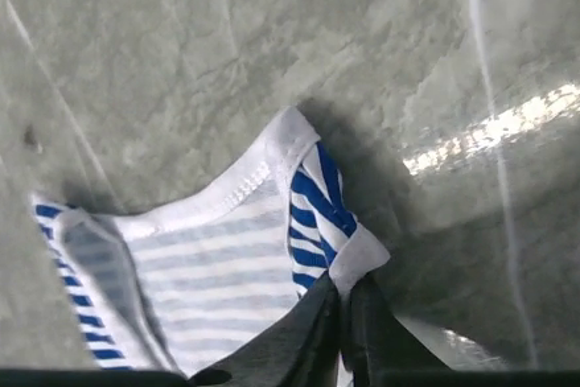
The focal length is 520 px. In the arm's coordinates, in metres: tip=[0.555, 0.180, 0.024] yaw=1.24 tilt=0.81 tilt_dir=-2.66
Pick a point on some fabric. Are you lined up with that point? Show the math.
Fabric: pixel (175, 284)
Going straight down, the gripper lands at: (357, 278)
Offset right in the image: about -0.090 m
Offset up in the image: about -0.028 m
Image right, in the arm's axes = (cos(yaw), sin(yaw)) = (cos(1.24), sin(1.24)) = (0.325, 0.946)
Image up, in the arm's axes = (-sin(yaw), cos(yaw)) = (-0.946, 0.325)
Move = offset right * image right + offset up * image up = -0.090 * (0.325, 0.946) + (-0.028) * (-0.946, 0.325) = (-0.003, -0.094) m
New position = tip + move = (0.555, 0.180) + (-0.003, -0.094) = (0.552, 0.086) m
Distance to move = sqrt((-0.003)^2 + (-0.094)^2) = 0.094 m
Lined up (within 0.02 m)? 0.094 >= 0.02, so no
